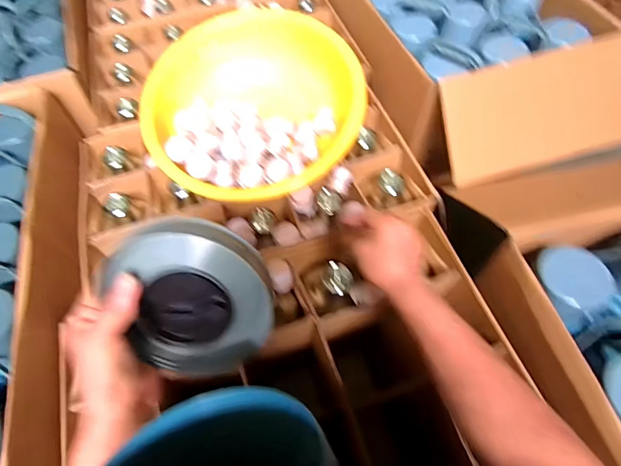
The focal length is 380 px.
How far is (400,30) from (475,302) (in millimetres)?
589

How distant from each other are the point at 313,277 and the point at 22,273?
1.404ft

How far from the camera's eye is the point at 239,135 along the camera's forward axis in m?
0.630

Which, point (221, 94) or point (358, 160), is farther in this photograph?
point (358, 160)

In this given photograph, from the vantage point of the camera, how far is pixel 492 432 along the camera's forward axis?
1.042 feet

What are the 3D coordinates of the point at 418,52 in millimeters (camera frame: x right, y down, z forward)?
(212, -362, 782)

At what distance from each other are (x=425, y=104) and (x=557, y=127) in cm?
35.5

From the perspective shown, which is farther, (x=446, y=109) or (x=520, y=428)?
(x=446, y=109)

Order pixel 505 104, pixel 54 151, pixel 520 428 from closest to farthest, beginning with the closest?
pixel 520 428 → pixel 54 151 → pixel 505 104

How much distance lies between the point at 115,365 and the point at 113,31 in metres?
0.965

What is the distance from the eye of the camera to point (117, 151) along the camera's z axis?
706 mm

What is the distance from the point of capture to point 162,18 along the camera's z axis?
94.3 centimetres

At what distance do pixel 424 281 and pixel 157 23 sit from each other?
0.911m

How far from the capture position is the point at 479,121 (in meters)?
0.948

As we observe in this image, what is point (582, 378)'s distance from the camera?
0.465 metres

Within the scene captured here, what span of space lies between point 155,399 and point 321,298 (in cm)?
35.3

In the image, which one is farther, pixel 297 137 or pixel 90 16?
pixel 90 16

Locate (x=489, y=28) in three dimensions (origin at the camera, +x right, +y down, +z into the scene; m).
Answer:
(0.379, -0.439, 0.851)

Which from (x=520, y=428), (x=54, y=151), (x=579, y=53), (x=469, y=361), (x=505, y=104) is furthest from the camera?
(x=505, y=104)

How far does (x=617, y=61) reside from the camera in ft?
2.567

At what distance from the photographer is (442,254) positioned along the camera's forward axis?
2.044ft

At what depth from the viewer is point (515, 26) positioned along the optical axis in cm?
84.2

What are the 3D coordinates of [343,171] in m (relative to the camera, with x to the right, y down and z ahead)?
(0.054, -0.106, 0.659)
